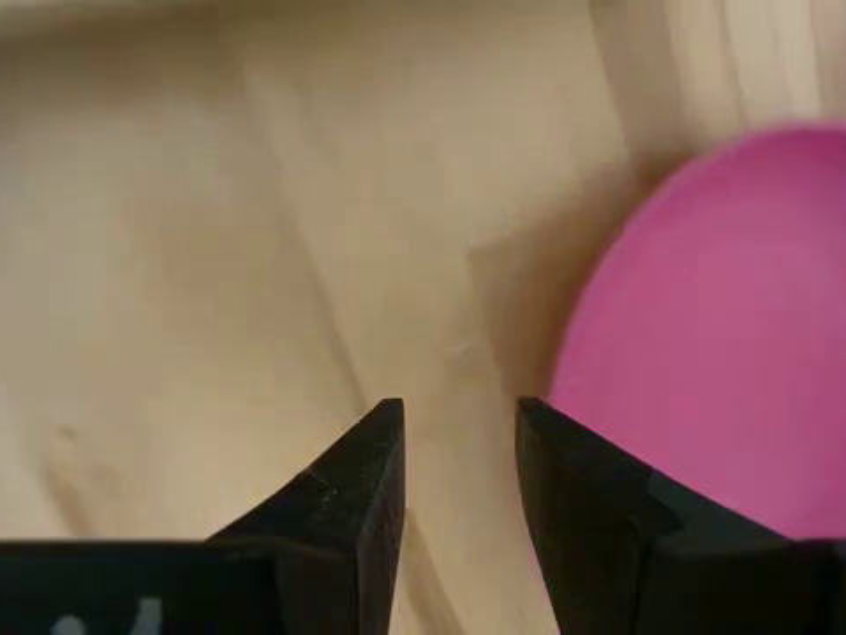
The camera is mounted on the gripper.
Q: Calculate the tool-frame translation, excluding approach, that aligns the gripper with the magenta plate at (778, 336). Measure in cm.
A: right by 13.1, down by 2.8
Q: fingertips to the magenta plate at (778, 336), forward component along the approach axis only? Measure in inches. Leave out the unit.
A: 4.4
